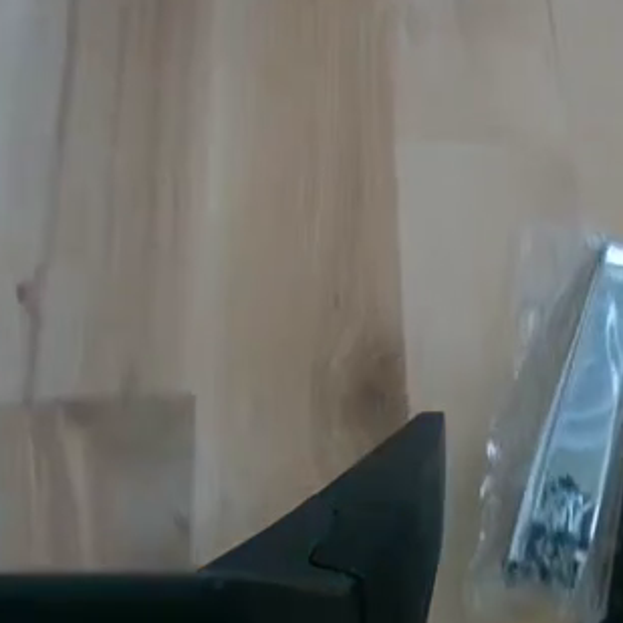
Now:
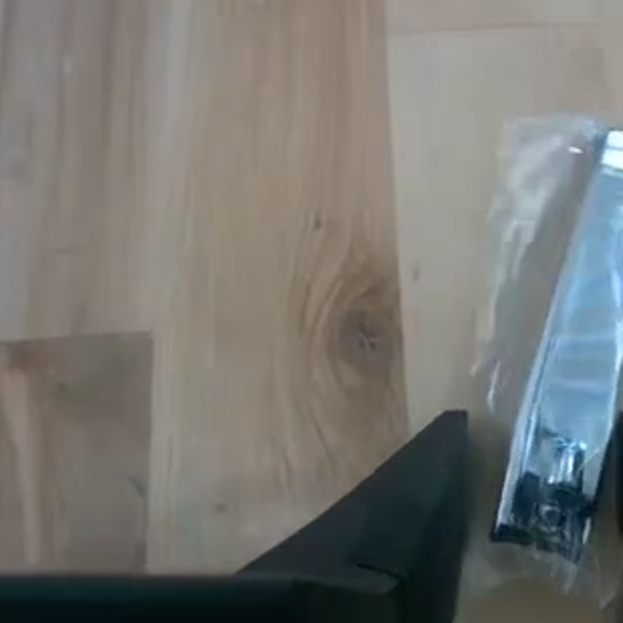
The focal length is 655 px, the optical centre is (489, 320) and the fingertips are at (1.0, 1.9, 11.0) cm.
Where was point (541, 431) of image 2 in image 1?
[548, 488]
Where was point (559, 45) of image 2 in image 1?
[540, 160]
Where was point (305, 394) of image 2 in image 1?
[325, 449]
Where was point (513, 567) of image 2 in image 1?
[516, 594]
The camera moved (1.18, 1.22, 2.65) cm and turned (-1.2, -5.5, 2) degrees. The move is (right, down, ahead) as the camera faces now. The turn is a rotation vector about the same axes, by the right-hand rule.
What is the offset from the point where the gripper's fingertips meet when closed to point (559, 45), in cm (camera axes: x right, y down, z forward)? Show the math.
Same point in image 1: (540, 160)
Lens distortion: small
Without the rotation = (540, 160) rotated by (1.2, 5.5, -2) degrees = (598, 141)
Parallax in y = 141 - 45 = 96 px
Pixels from centre = 141 - 320 = -179 px
Depth = (focal length · move down - pixels from centre · move ahead) / parallax = (655 · 1.22 - (-179) · 2.65) / 96 = (799.1 - (-474.35)) / 96 = 1273.45 / 96 = 13.3 cm
Right of the camera = (x - centre x) · depth / focal length = (559 - 489) · 13.3 / 655 = 1.4 cm
Down from the camera = (y - centre y) · depth / focal length = (45 - 320) · 13.3 / 655 = -5.6 cm
From the fingertips = (right, down, depth) - fingertips = (1.4, -5.6, 13.3) - (1.0, 1.9, 11.0) = (0.4, -7.5, 2.3) cm
Would closing now pinch that exact spot? no
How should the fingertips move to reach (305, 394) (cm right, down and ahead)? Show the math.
Same point in image 1: (325, 449)
Lens distortion: small
Without the rotation = (325, 449) rotated by (1.2, 5.5, -2) degrees = (395, 437)
Parallax in x = 395 - 305 = 90 px
Pixels from centre = 395 - 489 = -94 px
Depth = (focal length · move right - pixels from centre · move ahead) / parallax = (655 · 1.18 - (-94) · 2.65) / 90 = (772.9 - (-249.1)) / 90 = 1022 / 90 = 11.4 cm
Right of the camera = (x - centre x) · depth / focal length = (305 - 489) · 11.4 / 655 = -3.2 cm
Down from the camera = (y - centre y) · depth / focal length = (394 - 320) · 11.4 / 655 = 1.3 cm
From the fingertips = (right, down, depth) - fingertips = (-3.2, 1.3, 11.4) - (1.0, 1.9, 11.0) = (-4.2, -0.6, 0.4) cm
Would closing now pinch that exact spot? maybe
